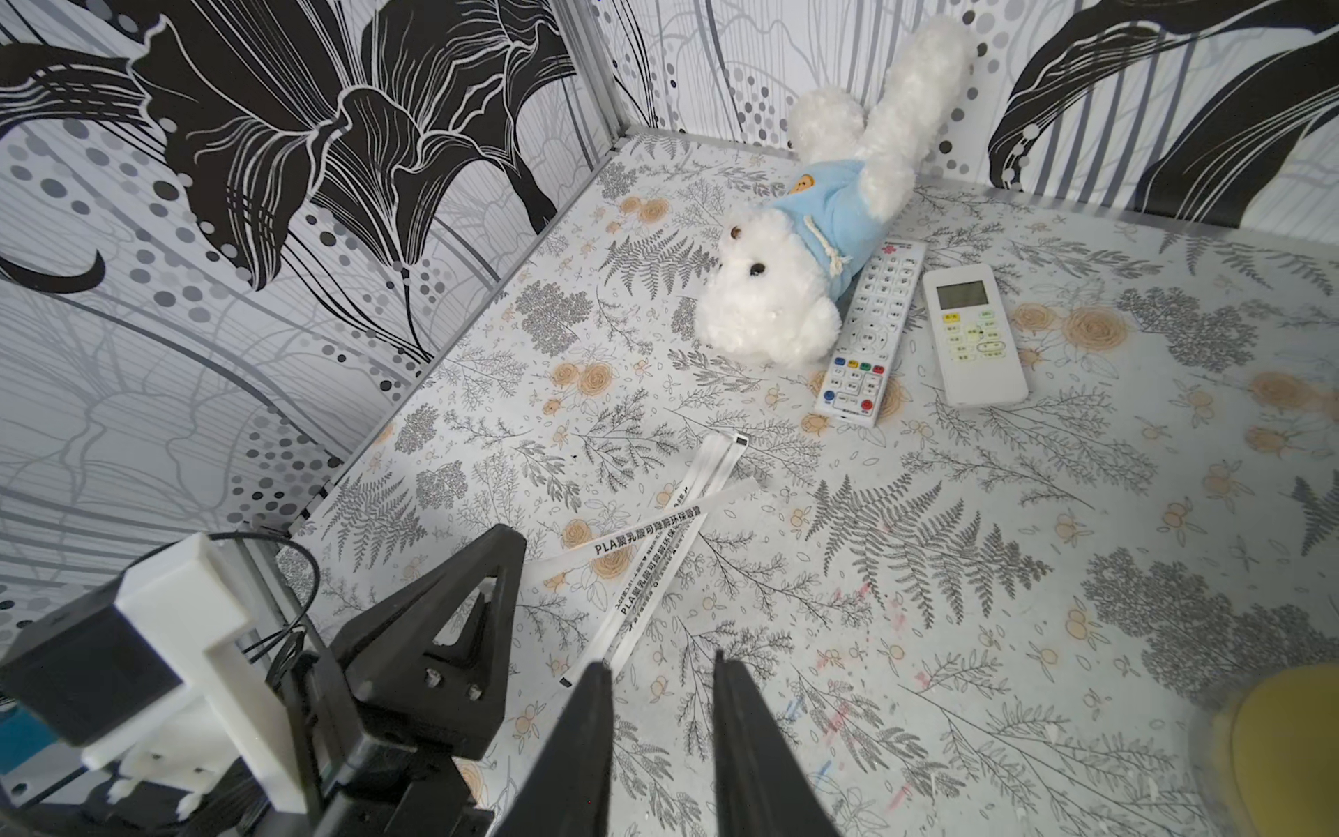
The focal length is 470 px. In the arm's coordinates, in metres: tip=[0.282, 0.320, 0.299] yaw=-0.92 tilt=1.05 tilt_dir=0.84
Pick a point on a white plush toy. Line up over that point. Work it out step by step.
White plush toy: at (797, 245)
Going straight down, the gripper lands at: (789, 722)
Error right in the image ≈ 0.055 m
Error up in the image ≈ 0.309 m
Image right, in the arm's axes = (cos(yaw), sin(yaw)) = (cos(-0.92), sin(-0.92)) = (0.606, -0.796)
Image up, in the arm's axes = (-sin(yaw), cos(yaw)) = (0.796, 0.606)
Move = error right · image right + error up · image up = 0.055 · (0.606, -0.796) + 0.309 · (0.796, 0.606) = (0.279, 0.143) m
New position = tip + move = (0.282, 0.320) + (0.279, 0.143) = (0.561, 0.463) m
Length of the move = √(0.279² + 0.143²) = 0.314 m
Lined up already (within 0.02 m)? 0.314 ≥ 0.02, so no
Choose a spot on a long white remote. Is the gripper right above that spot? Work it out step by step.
Long white remote: at (886, 283)
Going straight down, the gripper lands at: (789, 722)
Error right in the image ≈ 0.130 m
Error up in the image ≈ 0.317 m
Image right, in the arm's axes = (cos(yaw), sin(yaw)) = (cos(-0.92), sin(-0.92)) = (0.606, -0.796)
Image up, in the arm's axes = (-sin(yaw), cos(yaw)) = (0.796, 0.606)
Move = error right · image right + error up · image up = 0.130 · (0.606, -0.796) + 0.317 · (0.796, 0.606) = (0.331, 0.089) m
New position = tip + move = (0.282, 0.320) + (0.331, 0.089) = (0.613, 0.409) m
Length of the move = √(0.331² + 0.089²) = 0.343 m
Lined up (within 0.02 m)? 0.343 ≥ 0.02, so no
